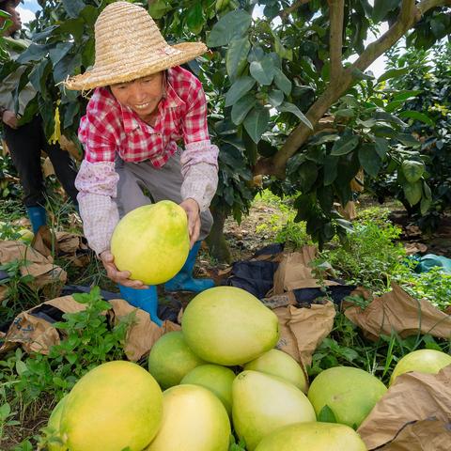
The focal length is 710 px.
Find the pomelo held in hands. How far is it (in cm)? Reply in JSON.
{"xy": [151, 242], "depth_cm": 148.5}
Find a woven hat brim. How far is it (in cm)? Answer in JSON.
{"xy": [133, 69], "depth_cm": 162.5}
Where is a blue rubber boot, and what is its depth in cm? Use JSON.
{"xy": [187, 276], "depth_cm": 238.5}
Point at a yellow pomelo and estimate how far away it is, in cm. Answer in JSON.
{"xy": [228, 326], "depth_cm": 149.8}
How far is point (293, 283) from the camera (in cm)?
196.9
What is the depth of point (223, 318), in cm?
150.7
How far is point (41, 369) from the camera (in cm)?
158.8
